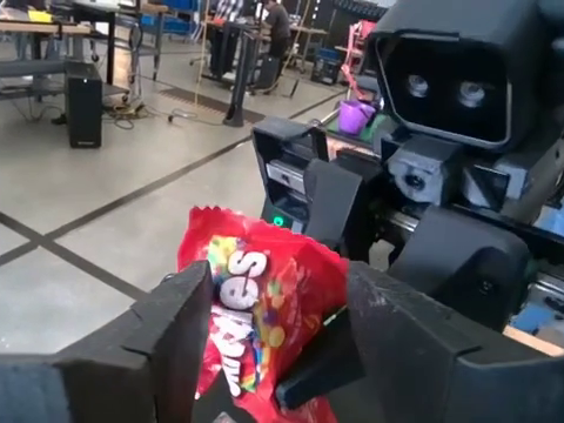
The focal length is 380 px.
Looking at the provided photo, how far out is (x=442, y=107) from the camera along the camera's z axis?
13.7 cm

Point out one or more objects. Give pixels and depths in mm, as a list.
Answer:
- packet (257, 293): 106 mm

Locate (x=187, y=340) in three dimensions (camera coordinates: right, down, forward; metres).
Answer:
(-0.019, 0.026, 0.076)

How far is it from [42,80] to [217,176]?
1.881 meters

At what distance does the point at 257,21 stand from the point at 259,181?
111.23 inches

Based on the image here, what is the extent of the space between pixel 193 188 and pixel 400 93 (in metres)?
2.964

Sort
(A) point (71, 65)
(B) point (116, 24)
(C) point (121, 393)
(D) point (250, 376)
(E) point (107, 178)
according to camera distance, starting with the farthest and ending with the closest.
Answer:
(B) point (116, 24), (A) point (71, 65), (E) point (107, 178), (D) point (250, 376), (C) point (121, 393)

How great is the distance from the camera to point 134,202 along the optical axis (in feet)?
8.474

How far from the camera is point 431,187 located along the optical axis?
5.66 inches

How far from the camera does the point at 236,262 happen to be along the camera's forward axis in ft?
0.355

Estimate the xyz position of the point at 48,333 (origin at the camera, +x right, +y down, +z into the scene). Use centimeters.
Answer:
(-96.9, 50.6, 148.5)

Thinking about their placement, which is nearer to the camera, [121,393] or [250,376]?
[121,393]

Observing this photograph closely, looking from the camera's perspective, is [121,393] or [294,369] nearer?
[121,393]

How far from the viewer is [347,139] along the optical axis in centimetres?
189.5

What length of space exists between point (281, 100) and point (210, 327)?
19.406 feet

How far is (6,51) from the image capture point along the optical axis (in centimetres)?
293.8

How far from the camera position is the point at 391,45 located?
0.422ft

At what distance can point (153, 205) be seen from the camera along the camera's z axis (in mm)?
2636
